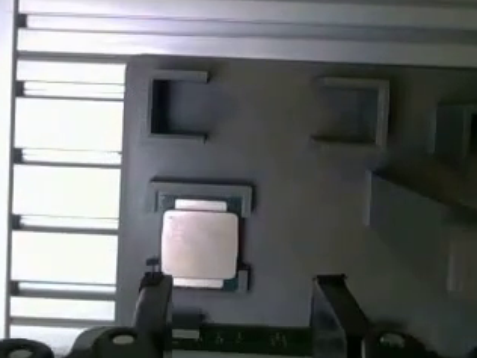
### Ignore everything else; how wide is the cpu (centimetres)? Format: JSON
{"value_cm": 4.3}

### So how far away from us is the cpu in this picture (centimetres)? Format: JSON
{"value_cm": 33.0}

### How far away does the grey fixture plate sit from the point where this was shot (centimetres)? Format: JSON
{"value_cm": 34.4}

